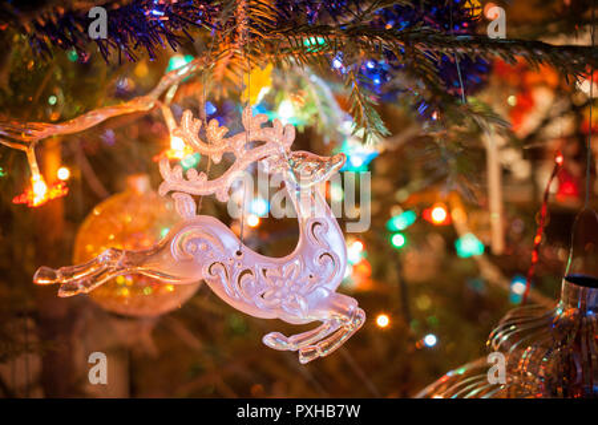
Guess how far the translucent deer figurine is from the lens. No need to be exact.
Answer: 12 inches.
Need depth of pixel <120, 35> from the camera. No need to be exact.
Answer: 12 inches.
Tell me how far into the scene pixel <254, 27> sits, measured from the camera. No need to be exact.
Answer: 12 inches.
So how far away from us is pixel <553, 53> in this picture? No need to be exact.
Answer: 11 inches.
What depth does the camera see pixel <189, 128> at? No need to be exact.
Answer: 12 inches.
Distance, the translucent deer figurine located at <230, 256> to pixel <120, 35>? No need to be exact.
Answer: 4 inches.
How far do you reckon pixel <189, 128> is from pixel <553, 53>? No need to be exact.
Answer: 5 inches.
